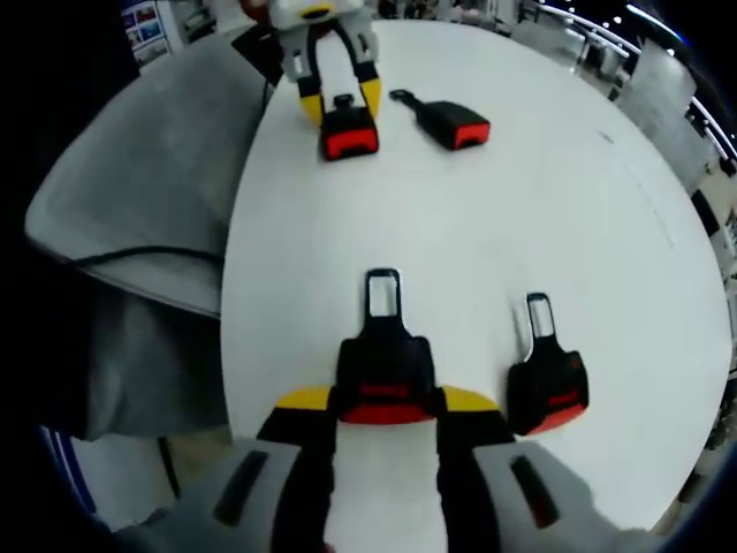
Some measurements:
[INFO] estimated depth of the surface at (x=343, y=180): 195 mm.
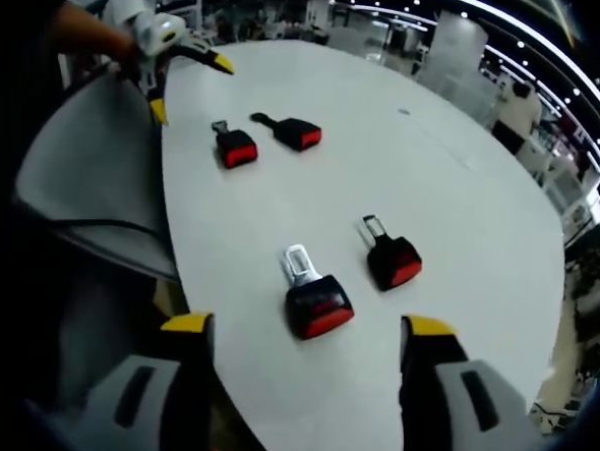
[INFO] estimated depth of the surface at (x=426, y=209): 282 mm.
